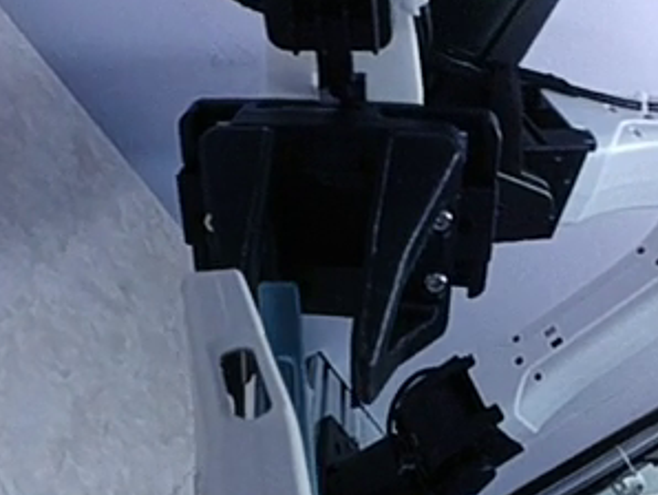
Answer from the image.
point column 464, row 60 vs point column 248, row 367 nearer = point column 248, row 367
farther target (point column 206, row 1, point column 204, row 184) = point column 206, row 1
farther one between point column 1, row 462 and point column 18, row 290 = point column 18, row 290
